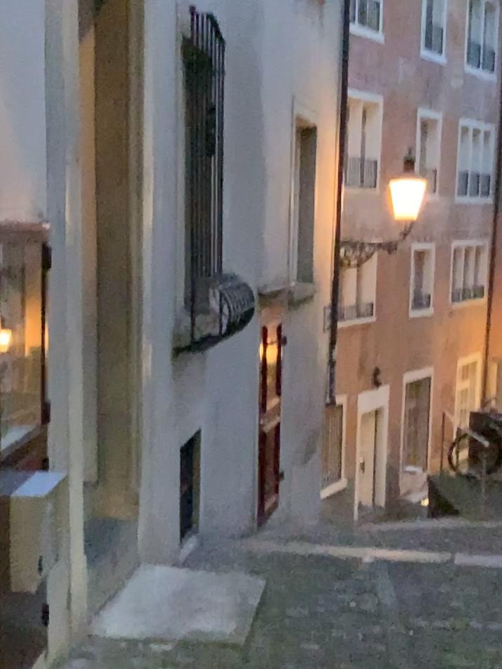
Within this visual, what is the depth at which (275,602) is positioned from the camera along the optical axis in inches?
193

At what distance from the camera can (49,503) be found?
3.75m

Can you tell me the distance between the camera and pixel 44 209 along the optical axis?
372 centimetres

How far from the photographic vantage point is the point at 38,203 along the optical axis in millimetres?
3672

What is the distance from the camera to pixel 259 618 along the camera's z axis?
4660mm

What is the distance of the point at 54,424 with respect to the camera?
383cm
